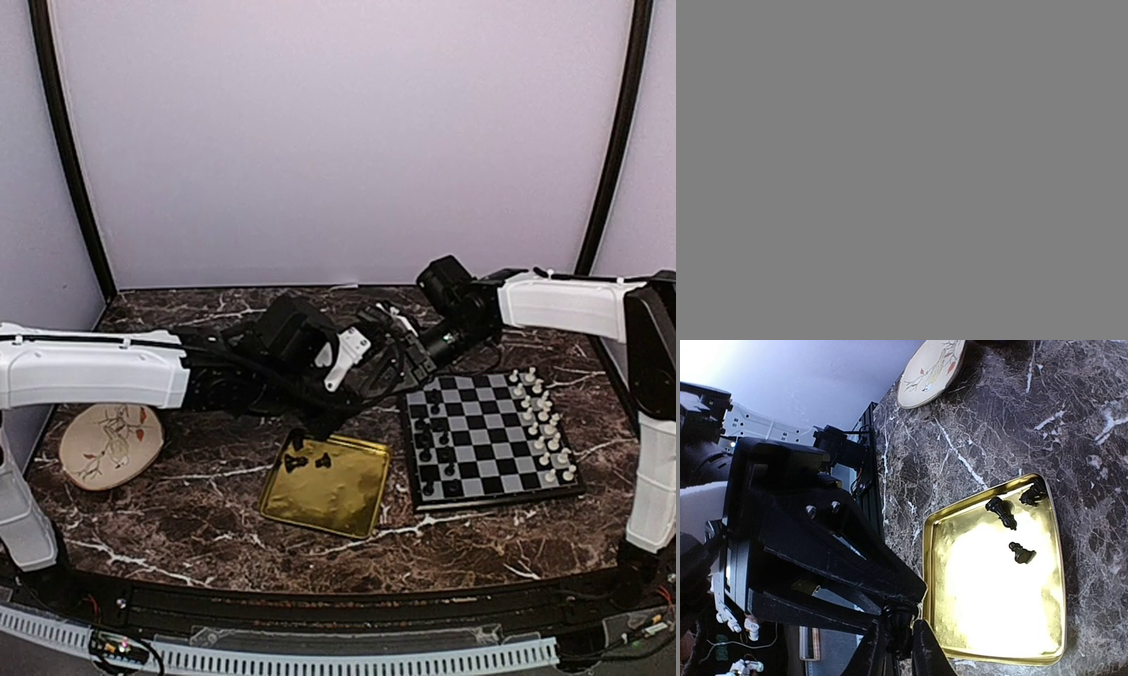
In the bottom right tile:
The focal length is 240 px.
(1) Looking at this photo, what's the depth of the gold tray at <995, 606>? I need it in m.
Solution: roughly 0.214 metres
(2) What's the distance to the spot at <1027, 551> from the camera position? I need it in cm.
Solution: roughly 19.8 centimetres
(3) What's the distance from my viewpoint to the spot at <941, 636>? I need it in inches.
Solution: roughly 10.1 inches
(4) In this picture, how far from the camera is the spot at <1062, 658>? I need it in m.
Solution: roughly 0.141 metres
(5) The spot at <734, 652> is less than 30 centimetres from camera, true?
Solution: no
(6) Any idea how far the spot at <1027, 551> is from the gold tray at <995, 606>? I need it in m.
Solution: roughly 0.065 metres
